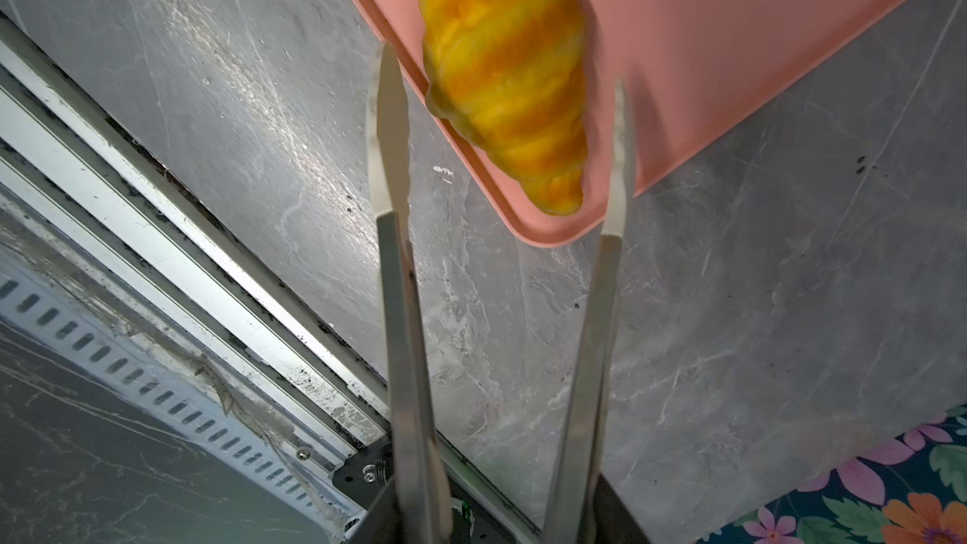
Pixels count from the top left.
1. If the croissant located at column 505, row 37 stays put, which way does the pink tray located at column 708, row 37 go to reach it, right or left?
Left
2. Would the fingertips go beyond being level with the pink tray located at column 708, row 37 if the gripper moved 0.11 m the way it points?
No
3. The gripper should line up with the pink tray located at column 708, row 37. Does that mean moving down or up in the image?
Up
